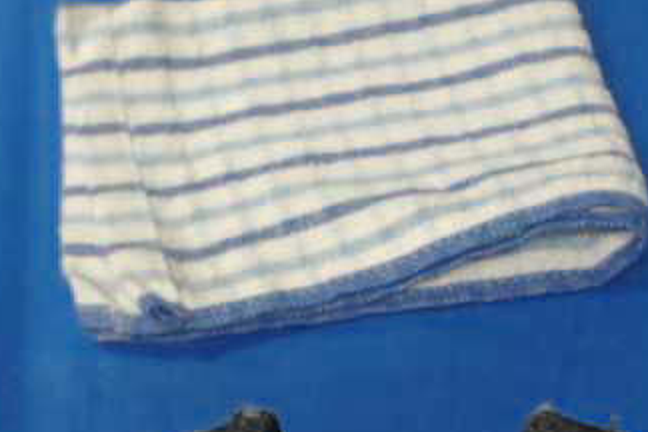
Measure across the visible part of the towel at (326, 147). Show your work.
Physical size ≈ 18.2 cm
Opposite edges: (63, 180), (617, 111)
Size in the image = √((617 - 63)² + (180 - 111)²) = 558 px
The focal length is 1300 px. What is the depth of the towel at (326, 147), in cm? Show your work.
Distance = focal length · physical size / size in the image = 1300 · 18.2 / 558 = 42.4 cm
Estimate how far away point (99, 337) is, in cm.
38.4
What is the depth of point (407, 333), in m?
0.393
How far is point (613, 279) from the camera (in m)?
0.405
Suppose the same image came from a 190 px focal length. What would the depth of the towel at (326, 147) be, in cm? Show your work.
Distance = focal length · physical size / size in the image = 190 · 18.2 / 558 = 6.2 cm
